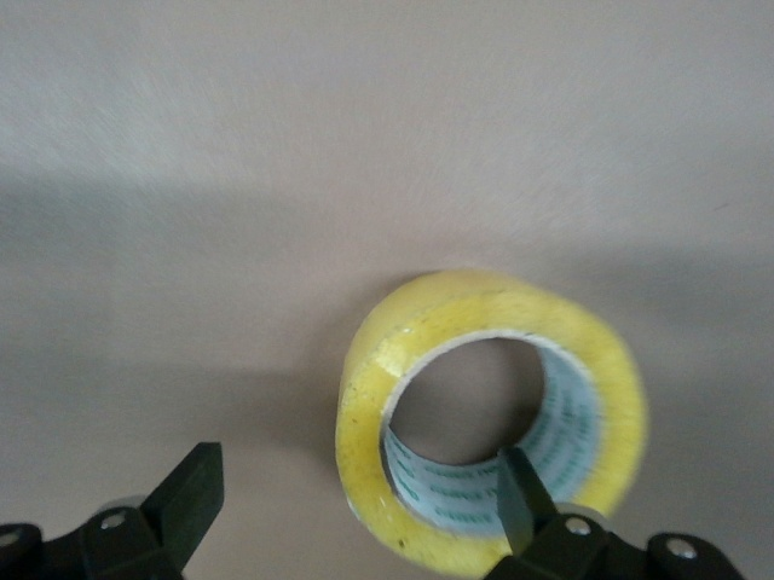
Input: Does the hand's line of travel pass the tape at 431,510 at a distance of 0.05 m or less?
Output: Yes
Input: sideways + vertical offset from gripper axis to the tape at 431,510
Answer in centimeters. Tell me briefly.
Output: Move 2.6 cm right and 2.0 cm down.
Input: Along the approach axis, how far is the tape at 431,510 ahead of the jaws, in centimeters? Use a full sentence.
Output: The along-axis distance from the fingertips to the tape at 431,510 works out to 1.0 cm.
